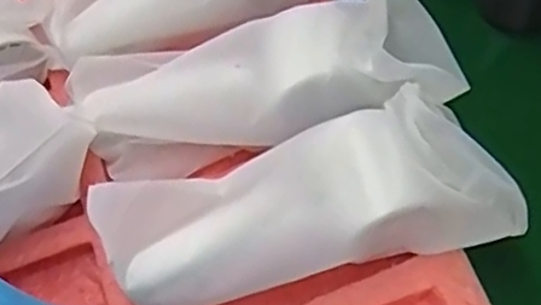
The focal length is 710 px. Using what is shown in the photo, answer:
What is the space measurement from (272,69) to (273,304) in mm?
120

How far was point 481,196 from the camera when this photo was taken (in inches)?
13.12

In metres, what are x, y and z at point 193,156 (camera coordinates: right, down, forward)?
(-0.042, 0.002, 0.390)

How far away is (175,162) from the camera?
0.387 metres

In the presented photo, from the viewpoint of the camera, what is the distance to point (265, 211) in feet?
1.094

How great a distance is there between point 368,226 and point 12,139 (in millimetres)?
174

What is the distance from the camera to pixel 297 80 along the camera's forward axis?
349 millimetres

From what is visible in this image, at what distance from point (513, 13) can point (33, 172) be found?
305 millimetres

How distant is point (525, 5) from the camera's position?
0.442 meters

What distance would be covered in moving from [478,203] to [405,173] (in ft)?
0.130

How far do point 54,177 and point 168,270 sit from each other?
0.238 ft

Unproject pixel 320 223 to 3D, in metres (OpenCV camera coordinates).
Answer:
(0.023, 0.033, 0.327)

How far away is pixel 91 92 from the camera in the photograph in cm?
37.8

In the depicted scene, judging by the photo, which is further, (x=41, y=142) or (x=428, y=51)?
(x=428, y=51)

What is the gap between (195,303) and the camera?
1.103ft

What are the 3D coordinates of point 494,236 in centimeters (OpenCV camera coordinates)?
(10.9, 4.1, 34.5)

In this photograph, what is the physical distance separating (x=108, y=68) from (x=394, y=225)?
17.5 cm

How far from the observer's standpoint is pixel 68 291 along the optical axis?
37.1 cm

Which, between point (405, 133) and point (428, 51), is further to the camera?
point (428, 51)

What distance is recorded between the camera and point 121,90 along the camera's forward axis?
14.60 inches
